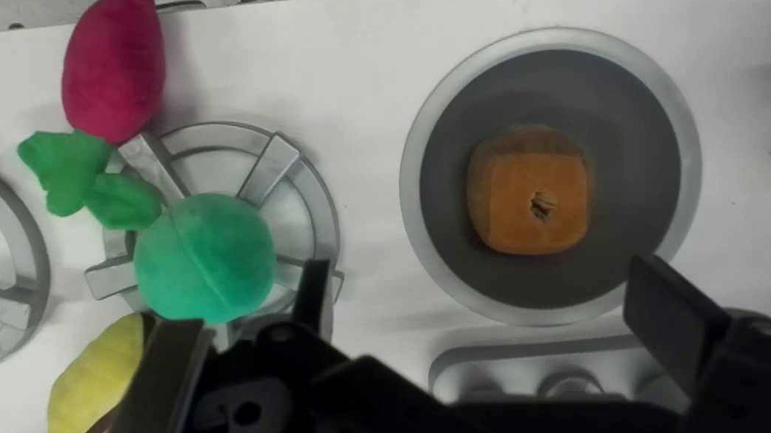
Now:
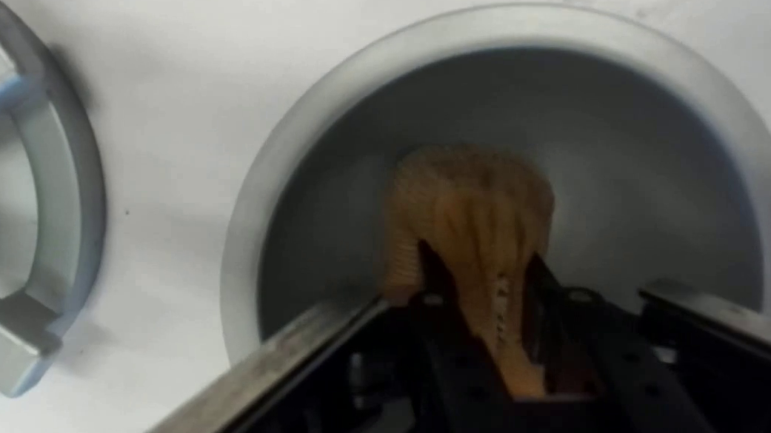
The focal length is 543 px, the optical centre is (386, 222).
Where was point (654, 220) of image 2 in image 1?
[603, 115]
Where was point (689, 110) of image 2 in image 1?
[598, 57]
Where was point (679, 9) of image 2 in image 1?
[575, 13]
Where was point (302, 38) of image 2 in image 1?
[404, 92]
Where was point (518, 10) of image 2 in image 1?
[501, 44]
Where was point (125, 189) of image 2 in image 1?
[342, 195]
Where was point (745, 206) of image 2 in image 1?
[641, 91]
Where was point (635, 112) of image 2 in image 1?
[573, 68]
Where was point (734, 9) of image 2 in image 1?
[601, 4]
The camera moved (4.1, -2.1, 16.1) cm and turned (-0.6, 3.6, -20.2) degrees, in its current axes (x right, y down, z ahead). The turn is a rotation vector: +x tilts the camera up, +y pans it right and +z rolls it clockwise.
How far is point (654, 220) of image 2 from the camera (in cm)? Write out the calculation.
Same point in image 1: (603, 115)
Lens distortion: small
Without the rotation = (603, 115) rotated by (0.6, -3.6, 20.2) degrees = (589, 186)
Disparity in x = 589 - 654 = -65 px
Pixels from centre = 589 - 386 = 203 px
Depth = (focal length * move right - pixels from centre * move ahead) / disparity = (543 * 4.1 - 203 * 16.1) / (-65) = (2226.3 - 3268.3) / (-65) = -1042 / (-65) = 16.0 cm
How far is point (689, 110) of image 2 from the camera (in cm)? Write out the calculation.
Same point in image 1: (598, 57)
Lens distortion: small
Without the rotation = (598, 57) rotated by (0.6, -3.6, 20.2) degrees = (604, 131)
Disparity in x = 604 - 689 = -85 px
Pixels from centre = 604 - 386 = 218 px
Depth = (focal length * move right - pixels from centre * move ahead) / disparity = (543 * 4.1 - 218 * 16.1) / (-85) = (2226.3 - 3509.8) / (-85) = -1283.5 / (-85) = 15.1 cm
